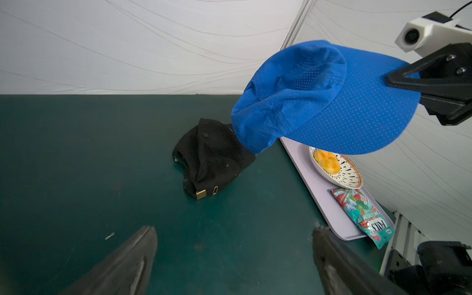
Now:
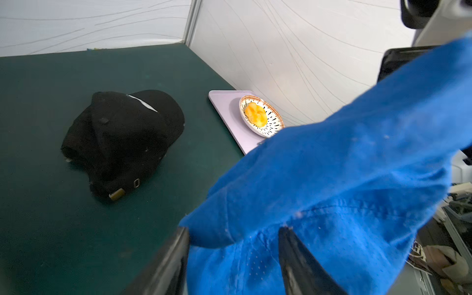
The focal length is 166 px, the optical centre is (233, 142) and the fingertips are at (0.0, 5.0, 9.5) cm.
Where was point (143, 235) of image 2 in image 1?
[213, 236]
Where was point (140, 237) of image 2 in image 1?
[211, 237]
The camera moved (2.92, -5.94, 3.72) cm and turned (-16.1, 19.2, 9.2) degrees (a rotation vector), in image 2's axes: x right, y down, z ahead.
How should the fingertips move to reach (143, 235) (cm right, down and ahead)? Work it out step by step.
Match in image 1: (213, 236)
Lens distortion: small
With the camera's turn undone = (213, 236) rotated by (16.1, -19.2, -9.2) degrees = (170, 193)
Disparity in y = 193 - 235 = -42 px
Pixels from centre = 193 - 142 = 51 px
Depth = (focal length · move down - pixels from centre · move ahead) / disparity = (166 · (-5.94) - 51 · 3.72) / (-42) = (-986.04 - 189.72) / (-42) = -1175.76 / (-42) = 28.0 cm
Right of the camera ≈ -15.1 cm
Down from the camera ≈ 14.7 cm
From the fingertips = (right, down, depth) - fingertips = (-15.1, 14.7, 28.0) - (0.0, 5.0, 9.5) = (-15.1, 9.7, 18.5) cm
Is that point where the fingertips would close? no
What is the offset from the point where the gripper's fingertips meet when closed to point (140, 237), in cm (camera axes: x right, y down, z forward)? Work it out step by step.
Match in image 1: (211, 237)
Lens distortion: small
With the camera's turn undone = (211, 237) rotated by (16.1, -19.2, -9.2) degrees = (168, 194)
Disparity in y = 194 - 237 = -43 px
Pixels from centre = 194 - 142 = 52 px
Depth = (focal length · move down - pixels from centre · move ahead) / disparity = (166 · (-5.94) - 52 · 3.72) / (-43) = (-986.04 - 193.44) / (-43) = -1179.48 / (-43) = 27.4 cm
Right of the camera ≈ -15.3 cm
Down from the camera ≈ 14.7 cm
From the fingertips = (right, down, depth) - fingertips = (-15.3, 14.7, 27.4) - (0.0, 5.0, 9.5) = (-15.3, 9.7, 17.9) cm
Is that point where the fingertips would close? no
